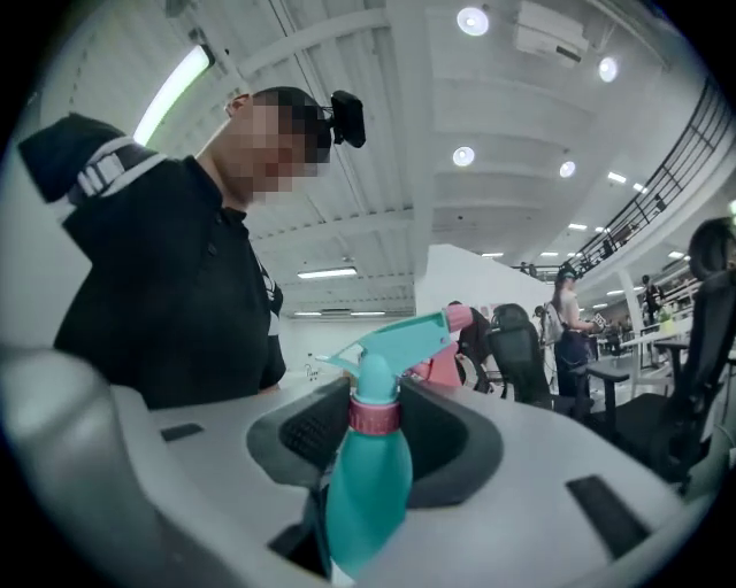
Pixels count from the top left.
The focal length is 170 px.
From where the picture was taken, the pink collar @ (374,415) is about 8 centimetres away.
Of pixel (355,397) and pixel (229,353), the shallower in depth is pixel (355,397).
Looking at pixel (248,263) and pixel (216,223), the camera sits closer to pixel (216,223).
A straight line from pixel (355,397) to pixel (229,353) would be 29 centimetres long.
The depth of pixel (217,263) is 24 centimetres.
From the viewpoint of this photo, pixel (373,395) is 8 centimetres away.
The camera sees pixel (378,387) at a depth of 9 centimetres.
